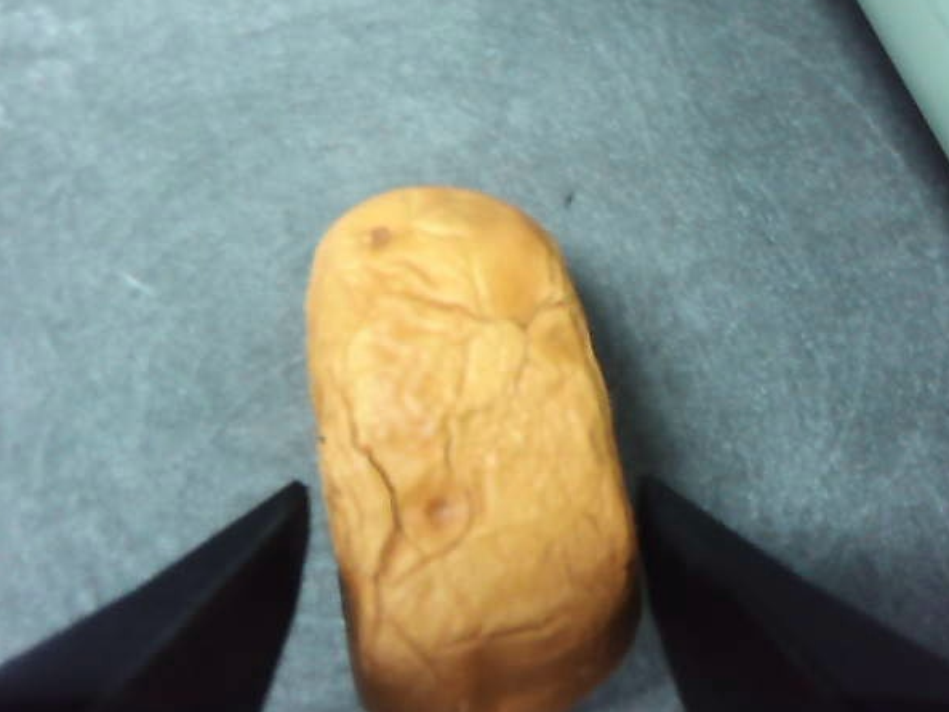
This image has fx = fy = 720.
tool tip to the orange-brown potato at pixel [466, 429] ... 3cm
